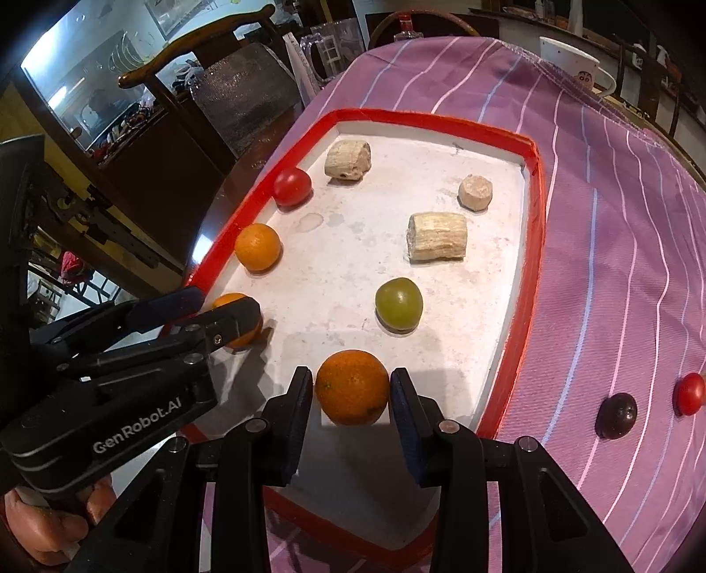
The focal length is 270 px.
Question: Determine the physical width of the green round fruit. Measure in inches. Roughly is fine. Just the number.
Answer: 1

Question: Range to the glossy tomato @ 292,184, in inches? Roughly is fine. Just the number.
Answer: 8

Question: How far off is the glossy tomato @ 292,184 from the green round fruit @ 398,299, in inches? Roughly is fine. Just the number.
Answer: 5

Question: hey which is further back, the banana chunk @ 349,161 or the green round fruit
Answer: banana chunk

